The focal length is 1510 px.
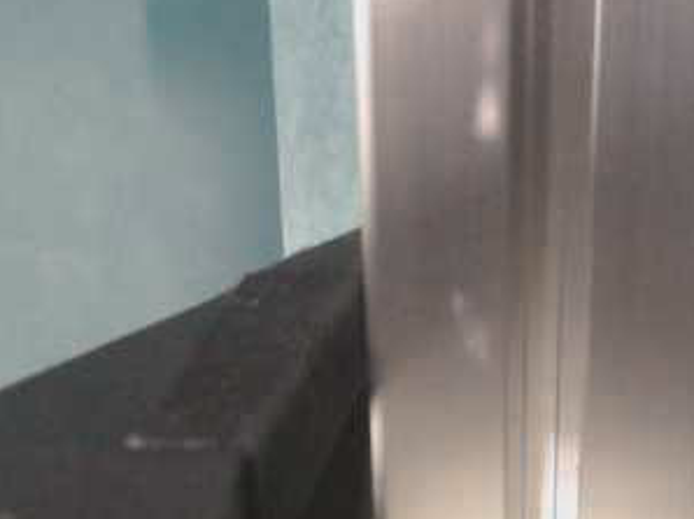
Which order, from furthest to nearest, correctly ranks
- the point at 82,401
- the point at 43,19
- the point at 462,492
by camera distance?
the point at 43,19, the point at 462,492, the point at 82,401

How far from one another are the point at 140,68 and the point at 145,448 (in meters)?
0.096

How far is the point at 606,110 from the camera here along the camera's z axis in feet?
0.360

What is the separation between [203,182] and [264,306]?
7.0 cm

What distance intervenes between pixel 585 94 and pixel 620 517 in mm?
36

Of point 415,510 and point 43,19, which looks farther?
point 43,19

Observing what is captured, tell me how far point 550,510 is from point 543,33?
4.1cm

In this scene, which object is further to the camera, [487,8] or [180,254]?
[180,254]

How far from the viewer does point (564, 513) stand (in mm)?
124

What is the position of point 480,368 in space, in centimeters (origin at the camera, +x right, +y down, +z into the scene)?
(1.1, 0.9, 11.9)

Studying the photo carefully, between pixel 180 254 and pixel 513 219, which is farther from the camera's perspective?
pixel 180 254

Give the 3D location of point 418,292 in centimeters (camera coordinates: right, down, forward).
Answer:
(0.5, 0.3, 11.7)

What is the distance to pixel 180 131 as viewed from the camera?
0.182m

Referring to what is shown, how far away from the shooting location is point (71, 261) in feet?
0.626

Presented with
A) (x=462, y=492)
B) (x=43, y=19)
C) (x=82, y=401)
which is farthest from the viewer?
(x=43, y=19)

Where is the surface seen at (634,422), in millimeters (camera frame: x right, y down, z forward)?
(23, 13, 119)

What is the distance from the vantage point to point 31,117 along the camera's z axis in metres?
0.182

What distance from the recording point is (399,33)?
10.9 cm

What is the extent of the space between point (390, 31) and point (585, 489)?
0.041 meters

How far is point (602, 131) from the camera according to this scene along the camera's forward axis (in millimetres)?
110

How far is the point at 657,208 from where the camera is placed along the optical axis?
112 mm

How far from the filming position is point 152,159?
18.4cm
